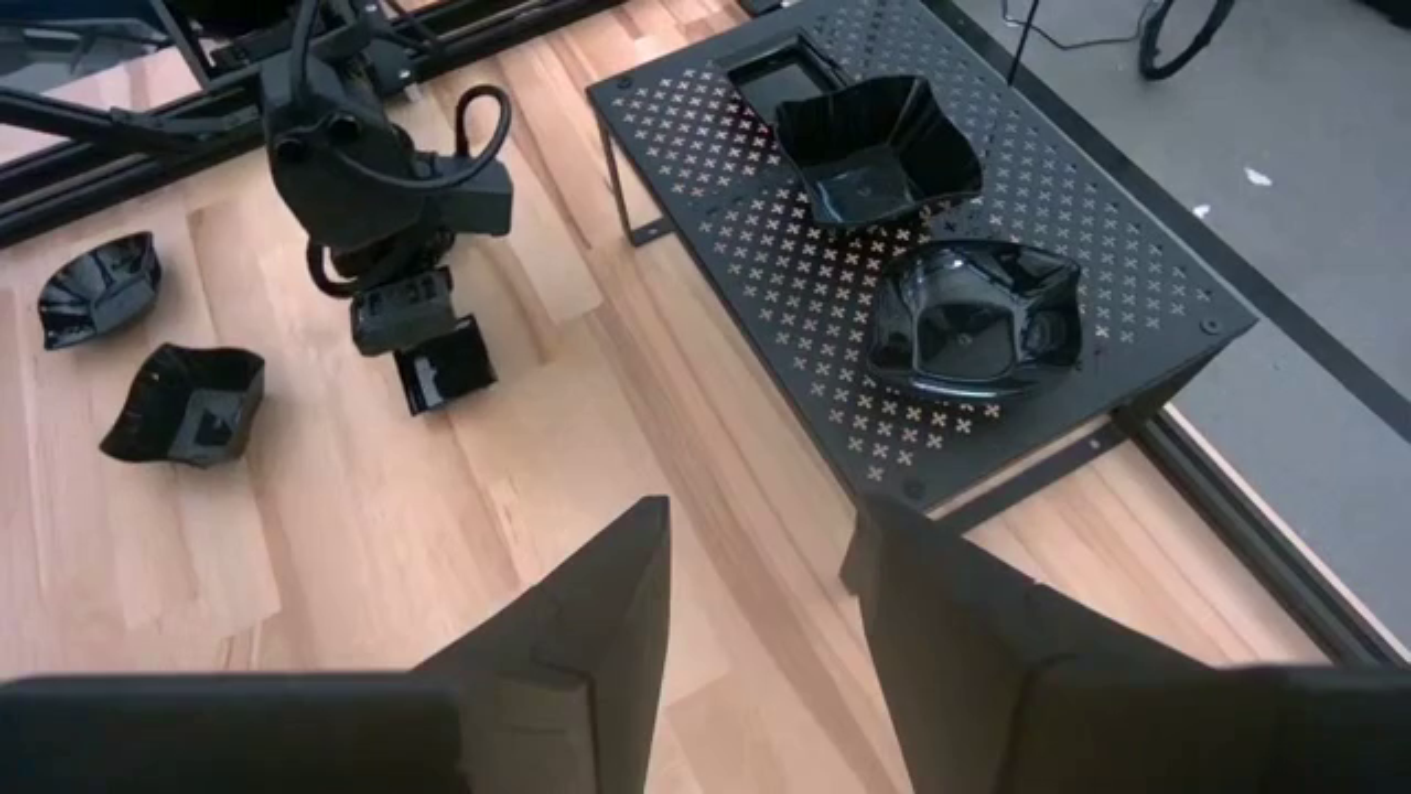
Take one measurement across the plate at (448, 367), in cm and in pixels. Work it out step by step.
True size ≈ 6.0 cm
Edge pixels: (404, 384), (486, 347)
Size in pixels = √((486 − 404)² + (384 − 347)²) = 90 px
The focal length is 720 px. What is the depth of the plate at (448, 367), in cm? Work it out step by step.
Depth = focal length × true size ÷ size in pixels = 720 × 6.0 ÷ 90 = 48.0 cm
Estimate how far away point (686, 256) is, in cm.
54.6
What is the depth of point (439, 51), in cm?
65.0
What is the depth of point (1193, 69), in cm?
176.9
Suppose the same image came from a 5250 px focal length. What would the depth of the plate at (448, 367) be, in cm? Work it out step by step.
Depth = focal length × true size ÷ size in pixels = 5250 × 6.0 ÷ 90 = 350.0 cm
